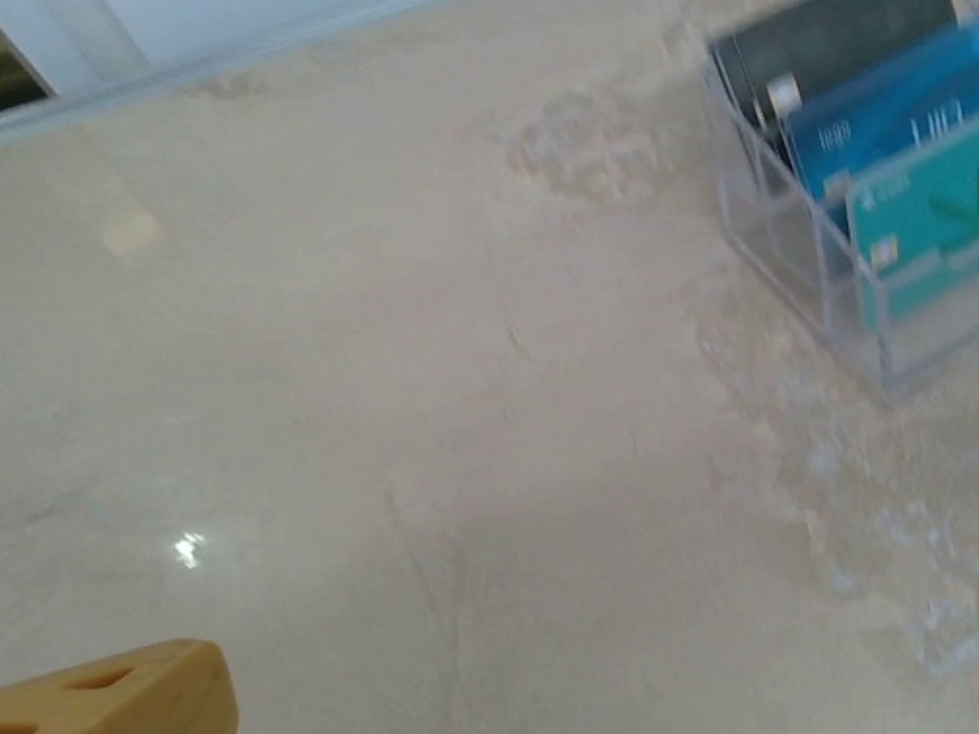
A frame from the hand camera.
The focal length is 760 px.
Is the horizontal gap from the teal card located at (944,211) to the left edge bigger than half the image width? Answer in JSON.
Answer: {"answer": "yes"}
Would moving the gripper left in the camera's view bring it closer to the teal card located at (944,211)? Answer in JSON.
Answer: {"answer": "no"}
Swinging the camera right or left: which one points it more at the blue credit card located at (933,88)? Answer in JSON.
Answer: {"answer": "right"}
